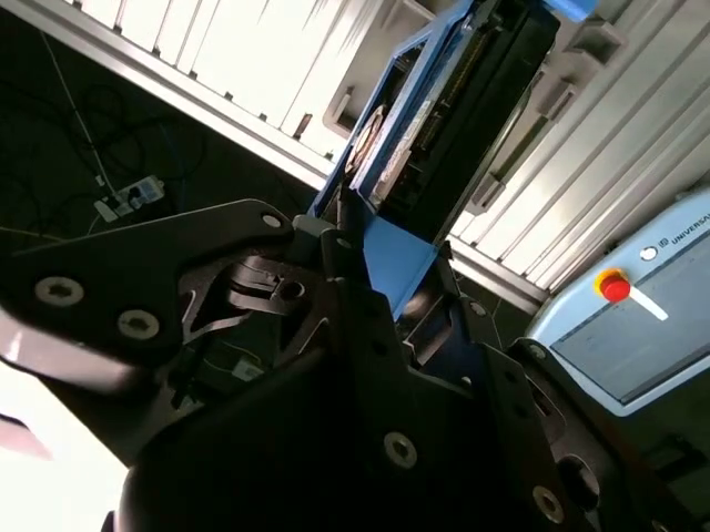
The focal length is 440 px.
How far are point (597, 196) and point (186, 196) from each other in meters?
1.196

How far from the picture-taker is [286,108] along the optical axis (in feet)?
1.490

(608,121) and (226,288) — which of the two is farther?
(608,121)

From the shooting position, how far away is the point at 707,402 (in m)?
1.725

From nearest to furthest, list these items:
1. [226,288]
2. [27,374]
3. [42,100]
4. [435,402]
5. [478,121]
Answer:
1. [27,374]
2. [435,402]
3. [226,288]
4. [478,121]
5. [42,100]

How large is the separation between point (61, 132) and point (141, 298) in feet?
5.002

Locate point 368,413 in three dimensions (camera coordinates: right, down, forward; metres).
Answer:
(0.002, 0.023, 0.067)

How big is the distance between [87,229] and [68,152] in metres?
0.253

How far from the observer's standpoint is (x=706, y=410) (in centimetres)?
174.3

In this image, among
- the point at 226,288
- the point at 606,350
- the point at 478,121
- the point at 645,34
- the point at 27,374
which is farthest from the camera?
the point at 606,350

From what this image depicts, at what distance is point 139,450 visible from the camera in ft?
0.199

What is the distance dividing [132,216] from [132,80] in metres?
1.061

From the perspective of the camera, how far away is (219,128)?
463 millimetres

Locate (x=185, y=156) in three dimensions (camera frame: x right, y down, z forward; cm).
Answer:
(-50.3, -32.2, 131.4)

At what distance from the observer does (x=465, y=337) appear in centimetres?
10.9

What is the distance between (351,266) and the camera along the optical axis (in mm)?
107

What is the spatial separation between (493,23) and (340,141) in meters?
0.355

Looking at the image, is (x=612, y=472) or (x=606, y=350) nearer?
(x=612, y=472)

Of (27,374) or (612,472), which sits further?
(612,472)

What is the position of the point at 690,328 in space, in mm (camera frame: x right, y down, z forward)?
(412, 79, 530)

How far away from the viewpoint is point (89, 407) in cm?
6.2

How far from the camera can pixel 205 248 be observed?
90mm
